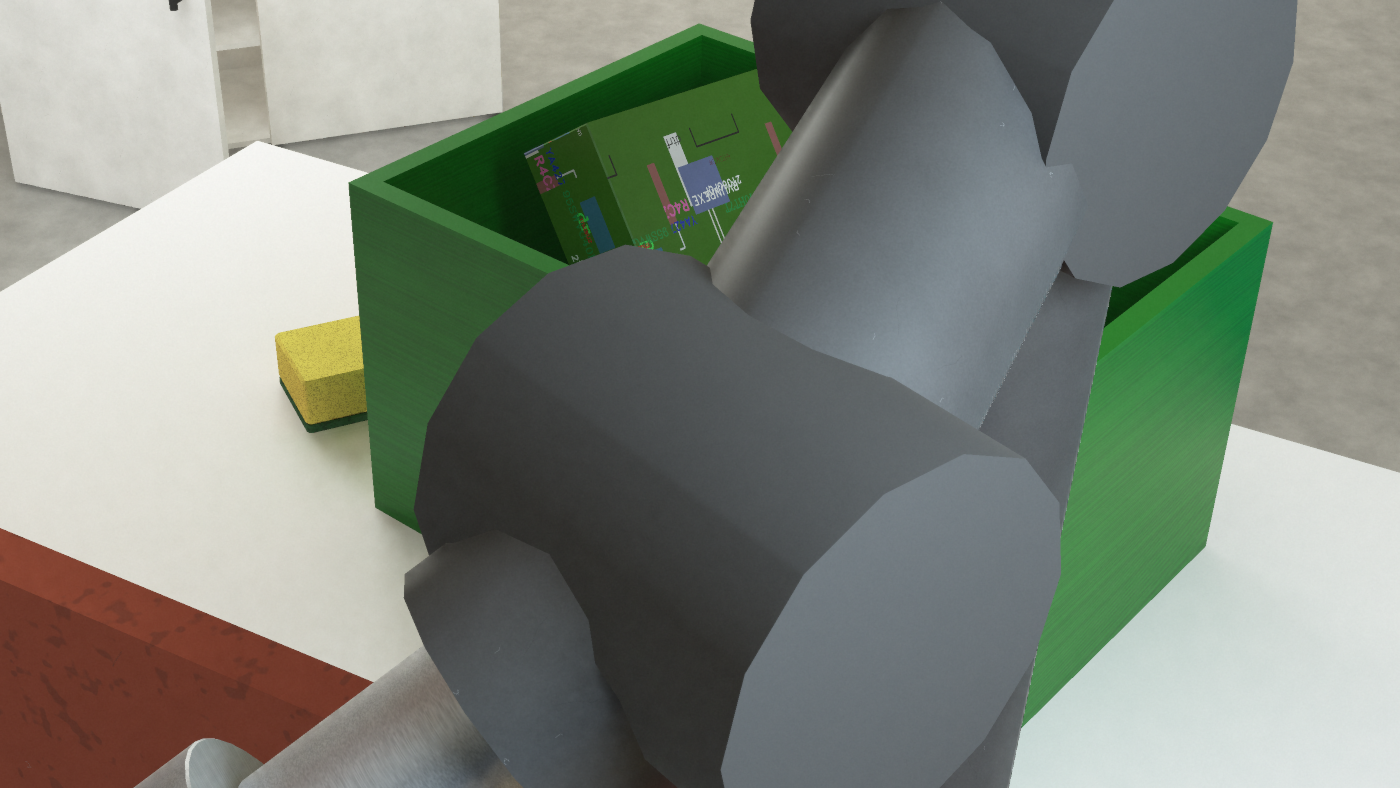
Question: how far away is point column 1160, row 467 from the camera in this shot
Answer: 106.2 centimetres

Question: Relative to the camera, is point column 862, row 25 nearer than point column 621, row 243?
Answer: yes

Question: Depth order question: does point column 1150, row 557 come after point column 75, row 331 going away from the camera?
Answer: no

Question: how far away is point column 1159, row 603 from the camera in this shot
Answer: 113.3 centimetres

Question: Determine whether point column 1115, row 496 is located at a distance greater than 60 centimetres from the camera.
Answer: yes

